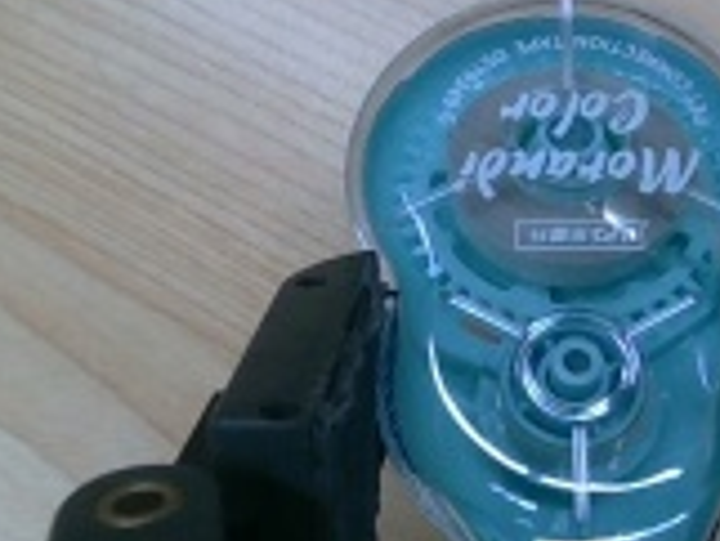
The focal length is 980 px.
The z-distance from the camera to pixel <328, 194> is 15.0 centimetres.
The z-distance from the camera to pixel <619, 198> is 8.6 centimetres.
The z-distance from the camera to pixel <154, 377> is 14.5 centimetres.
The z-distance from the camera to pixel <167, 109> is 15.8 centimetres.
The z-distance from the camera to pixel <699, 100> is 9.0 centimetres.
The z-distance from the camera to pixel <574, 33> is 9.2 centimetres.
